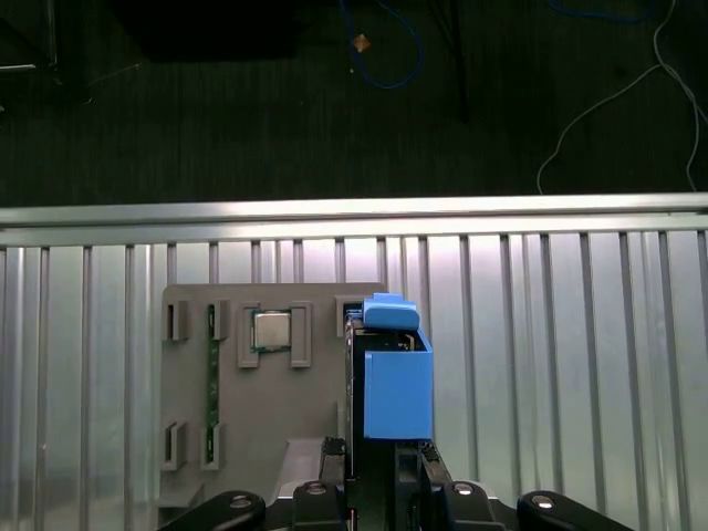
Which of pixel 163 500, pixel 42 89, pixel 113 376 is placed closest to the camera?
pixel 163 500

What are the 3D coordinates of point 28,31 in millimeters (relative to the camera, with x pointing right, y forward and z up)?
(-909, 1208, 665)

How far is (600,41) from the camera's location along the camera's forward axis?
1303mm

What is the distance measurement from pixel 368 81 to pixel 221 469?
1128 mm

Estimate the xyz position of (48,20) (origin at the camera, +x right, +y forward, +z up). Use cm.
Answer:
(-82.4, 116.6, 67.3)

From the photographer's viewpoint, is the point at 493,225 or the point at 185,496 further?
the point at 493,225

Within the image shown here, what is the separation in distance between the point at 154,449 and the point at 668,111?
5.180 feet

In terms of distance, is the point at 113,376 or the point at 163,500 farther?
the point at 113,376

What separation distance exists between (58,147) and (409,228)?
3.954ft

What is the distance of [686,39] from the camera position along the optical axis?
1.319m

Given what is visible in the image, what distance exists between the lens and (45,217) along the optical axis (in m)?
0.401

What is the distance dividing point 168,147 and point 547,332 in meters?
1.128

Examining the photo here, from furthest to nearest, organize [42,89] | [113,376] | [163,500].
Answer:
[42,89]
[113,376]
[163,500]

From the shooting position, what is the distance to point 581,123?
1.279 meters

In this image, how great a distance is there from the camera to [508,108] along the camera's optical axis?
1267mm

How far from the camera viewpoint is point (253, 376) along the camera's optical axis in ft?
1.295

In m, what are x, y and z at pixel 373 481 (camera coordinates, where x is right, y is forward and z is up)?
(0.006, 0.130, -0.063)

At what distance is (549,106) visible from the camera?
1276mm

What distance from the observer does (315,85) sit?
1235 millimetres

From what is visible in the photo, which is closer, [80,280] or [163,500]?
[163,500]

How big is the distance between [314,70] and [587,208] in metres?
1.017

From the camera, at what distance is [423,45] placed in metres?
1.260

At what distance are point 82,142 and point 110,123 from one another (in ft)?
0.300
